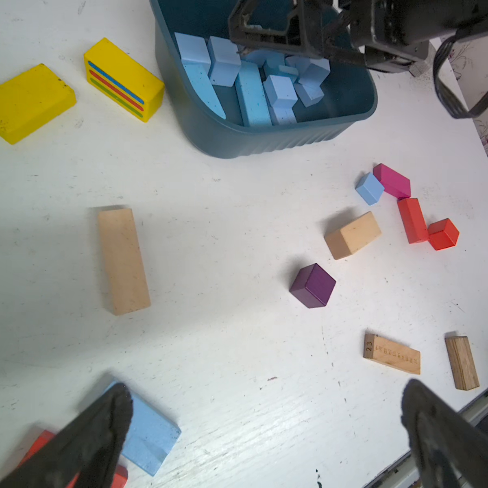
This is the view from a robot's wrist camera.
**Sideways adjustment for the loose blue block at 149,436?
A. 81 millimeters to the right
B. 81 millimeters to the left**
B

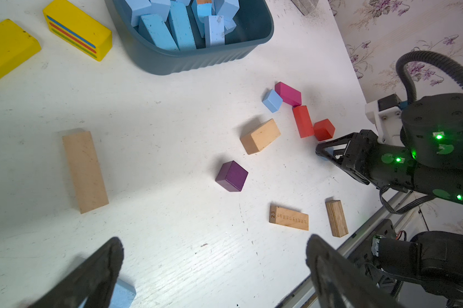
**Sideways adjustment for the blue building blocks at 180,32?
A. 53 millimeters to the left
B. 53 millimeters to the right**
A

